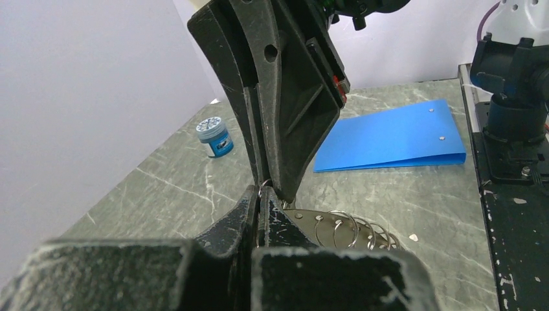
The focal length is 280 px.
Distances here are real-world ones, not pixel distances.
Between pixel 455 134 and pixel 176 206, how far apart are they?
48.8cm

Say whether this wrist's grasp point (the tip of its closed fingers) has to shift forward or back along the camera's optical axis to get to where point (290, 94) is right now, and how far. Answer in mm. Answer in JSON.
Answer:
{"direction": "forward", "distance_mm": 22}

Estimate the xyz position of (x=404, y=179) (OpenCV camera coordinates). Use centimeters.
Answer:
(19.2, 3.2, 41.0)

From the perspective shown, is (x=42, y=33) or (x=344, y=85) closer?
(x=344, y=85)

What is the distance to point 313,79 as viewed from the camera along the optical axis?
6.99 inches

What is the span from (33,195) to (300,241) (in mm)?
643

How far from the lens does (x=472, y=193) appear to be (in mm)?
356

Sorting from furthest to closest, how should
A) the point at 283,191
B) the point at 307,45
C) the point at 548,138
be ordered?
1. the point at 548,138
2. the point at 307,45
3. the point at 283,191

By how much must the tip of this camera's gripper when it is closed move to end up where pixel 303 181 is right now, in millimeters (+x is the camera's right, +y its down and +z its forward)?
(56, 24, 324)

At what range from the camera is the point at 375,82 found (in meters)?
0.72

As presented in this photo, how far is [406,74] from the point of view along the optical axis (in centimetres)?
68.2

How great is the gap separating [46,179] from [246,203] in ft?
2.00

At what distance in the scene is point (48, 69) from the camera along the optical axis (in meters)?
0.54

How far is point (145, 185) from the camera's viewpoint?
0.62 metres

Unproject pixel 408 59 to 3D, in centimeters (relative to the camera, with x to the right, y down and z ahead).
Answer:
(32.0, -23.2, 65.8)

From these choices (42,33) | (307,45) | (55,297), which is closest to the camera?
(55,297)

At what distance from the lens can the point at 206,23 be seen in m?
0.16

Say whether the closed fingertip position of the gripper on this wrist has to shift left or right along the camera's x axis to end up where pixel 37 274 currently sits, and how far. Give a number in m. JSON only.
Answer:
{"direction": "left", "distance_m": 0.021}

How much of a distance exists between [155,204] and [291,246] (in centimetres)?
53.5

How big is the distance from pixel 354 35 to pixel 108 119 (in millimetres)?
615

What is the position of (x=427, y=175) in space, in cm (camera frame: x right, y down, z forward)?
(22.3, 2.7, 40.2)

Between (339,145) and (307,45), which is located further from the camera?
(339,145)

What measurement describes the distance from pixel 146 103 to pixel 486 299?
0.77 metres

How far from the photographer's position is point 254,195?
12.5cm

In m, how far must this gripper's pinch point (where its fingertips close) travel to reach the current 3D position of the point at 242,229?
0.06

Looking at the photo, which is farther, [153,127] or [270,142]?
[153,127]

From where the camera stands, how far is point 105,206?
0.60 m
